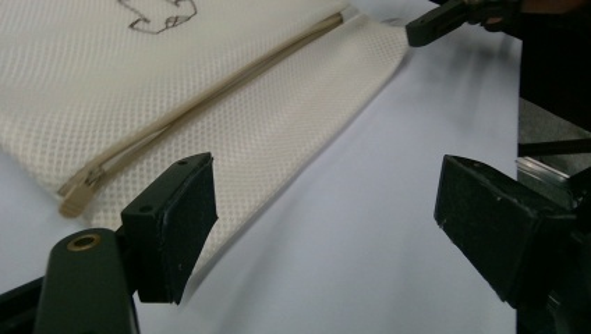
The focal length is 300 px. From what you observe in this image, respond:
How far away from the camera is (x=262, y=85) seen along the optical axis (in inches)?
8.94

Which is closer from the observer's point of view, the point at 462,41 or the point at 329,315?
the point at 329,315

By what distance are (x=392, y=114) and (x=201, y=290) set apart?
0.191 m

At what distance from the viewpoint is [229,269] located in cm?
16.4

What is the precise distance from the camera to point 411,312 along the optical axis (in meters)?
0.171

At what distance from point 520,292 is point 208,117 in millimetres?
181

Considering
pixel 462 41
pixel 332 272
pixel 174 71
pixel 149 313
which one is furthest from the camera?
pixel 462 41

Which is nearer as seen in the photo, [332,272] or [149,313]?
[149,313]

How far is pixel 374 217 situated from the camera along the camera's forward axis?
19.8 cm

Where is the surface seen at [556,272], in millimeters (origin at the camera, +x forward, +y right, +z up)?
(68, 59, -24)

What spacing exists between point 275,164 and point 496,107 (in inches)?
8.74

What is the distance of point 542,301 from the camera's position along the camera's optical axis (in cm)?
7.0

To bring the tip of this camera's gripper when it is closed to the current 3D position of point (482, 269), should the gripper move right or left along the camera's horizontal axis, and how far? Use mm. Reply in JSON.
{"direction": "right", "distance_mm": 40}

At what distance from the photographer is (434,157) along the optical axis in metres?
0.234

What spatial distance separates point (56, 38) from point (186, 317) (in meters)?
0.219

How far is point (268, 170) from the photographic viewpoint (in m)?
0.193

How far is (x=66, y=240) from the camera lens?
0.066m

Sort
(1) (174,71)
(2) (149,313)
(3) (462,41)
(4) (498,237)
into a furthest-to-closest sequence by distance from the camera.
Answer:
(3) (462,41) > (1) (174,71) > (2) (149,313) > (4) (498,237)

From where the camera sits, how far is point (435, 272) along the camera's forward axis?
0.186m

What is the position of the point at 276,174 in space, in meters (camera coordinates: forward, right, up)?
(0.192, -0.012, -0.005)

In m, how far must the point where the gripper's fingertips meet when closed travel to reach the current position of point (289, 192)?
0.083

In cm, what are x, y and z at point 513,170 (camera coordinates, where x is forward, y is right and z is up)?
(24.2, 17.6, -0.3)

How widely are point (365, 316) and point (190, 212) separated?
0.128m

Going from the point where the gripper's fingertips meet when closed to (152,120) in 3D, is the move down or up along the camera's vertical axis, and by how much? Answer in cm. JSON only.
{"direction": "up", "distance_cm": 3.6}

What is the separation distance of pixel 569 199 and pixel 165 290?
142.3cm

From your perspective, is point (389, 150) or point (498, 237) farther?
point (389, 150)

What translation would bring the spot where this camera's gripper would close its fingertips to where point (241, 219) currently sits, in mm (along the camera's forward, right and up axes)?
(58, -40, -22)
